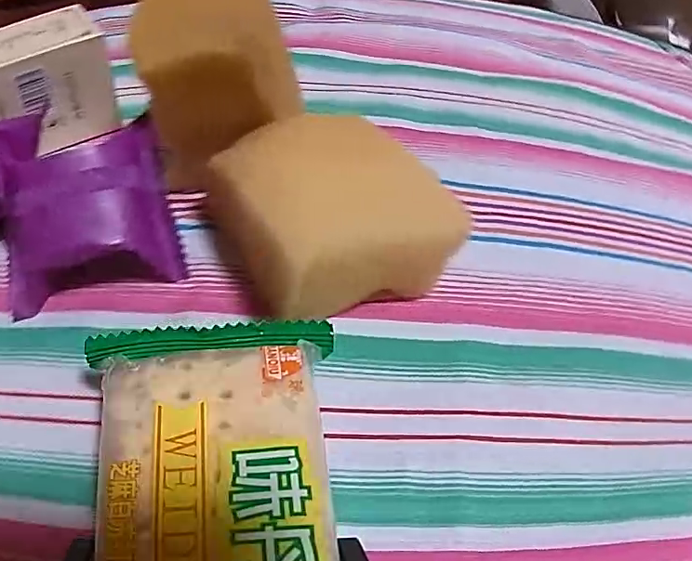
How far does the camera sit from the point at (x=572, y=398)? I'd estimate 15.4 cm.
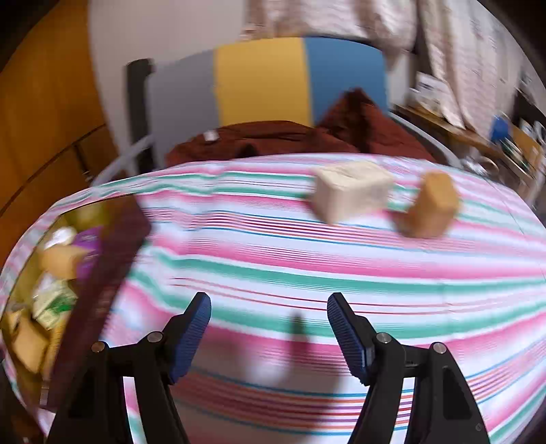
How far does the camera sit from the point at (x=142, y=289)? I'd estimate 18.1 cm.
